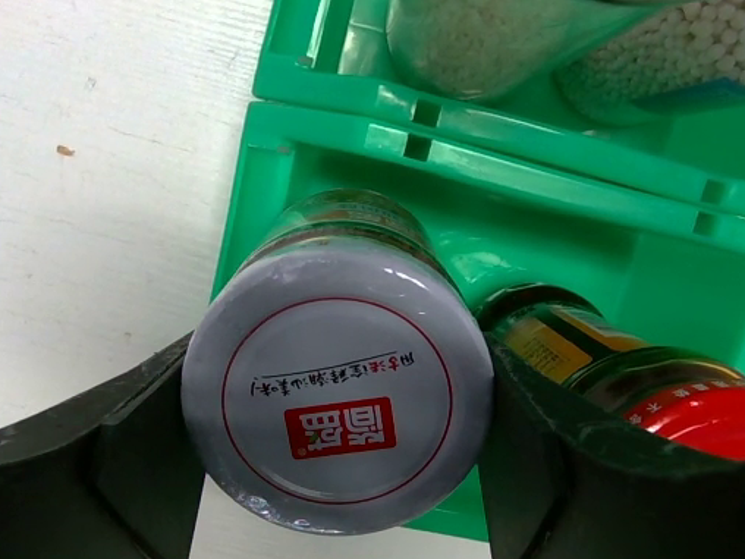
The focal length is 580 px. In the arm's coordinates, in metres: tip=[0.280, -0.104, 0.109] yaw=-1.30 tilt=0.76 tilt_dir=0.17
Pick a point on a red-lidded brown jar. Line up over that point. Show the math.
Red-lidded brown jar: at (678, 393)
Where the gripper would land: (345, 343)
Error right in the image ≈ 0.072 m
Error up in the image ≈ -0.006 m
Image right, in the arm's axes = (cos(yaw), sin(yaw)) = (cos(-1.30), sin(-1.30)) = (0.267, -0.964)
Image up, in the arm's axes = (-sin(yaw), cos(yaw)) = (0.964, 0.267)
Move = error right × image right + error up × image up = 0.072 × (0.267, -0.964) + (-0.006) × (0.964, 0.267) = (0.013, -0.071) m
Goal = tip + move = (0.280, -0.104) + (0.013, -0.071) = (0.293, -0.175) m
Distance to move = √(0.013² + (-0.071)²) = 0.072 m
Lined up to begin with (within 0.02 m)? 0.072 ≥ 0.02, so no
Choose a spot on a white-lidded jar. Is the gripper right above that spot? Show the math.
White-lidded jar: at (339, 376)
Where the gripper would land: (345, 343)
Error right in the image ≈ -0.003 m
Error up in the image ≈ 0.005 m (measured parallel to the ground, though from here the point appears below the landing spot)
Image right, in the arm's axes = (cos(yaw), sin(yaw)) = (cos(-1.30), sin(-1.30)) = (0.267, -0.964)
Image up, in the arm's axes = (-sin(yaw), cos(yaw)) = (0.964, 0.267)
Move = error right × image right + error up × image up = -0.003 × (0.267, -0.964) + 0.005 × (0.964, 0.267) = (0.004, 0.004) m
Goal = tip + move = (0.280, -0.104) + (0.004, 0.004) = (0.284, -0.100) m
Distance to move = √(0.004² + 0.004²) = 0.006 m
Lined up (within 0.02 m)? 0.006 < 0.02, so yes
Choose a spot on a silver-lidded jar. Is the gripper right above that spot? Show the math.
Silver-lidded jar: at (499, 2)
Where the gripper would land: (345, 343)
Error right in the image ≈ 0.028 m
Error up in the image ≈ 0.074 m
Image right, in the arm's axes = (cos(yaw), sin(yaw)) = (cos(-1.30), sin(-1.30)) = (0.267, -0.964)
Image up, in the arm's axes = (-sin(yaw), cos(yaw)) = (0.964, 0.267)
Move = error right × image right + error up × image up = 0.028 × (0.267, -0.964) + 0.074 × (0.964, 0.267) = (0.079, -0.007) m
Goal = tip + move = (0.280, -0.104) + (0.079, -0.007) = (0.359, -0.111) m
Distance to move = √(0.079² + (-0.007)²) = 0.079 m
Lined up (within 0.02 m)? 0.079 ≥ 0.02, so no
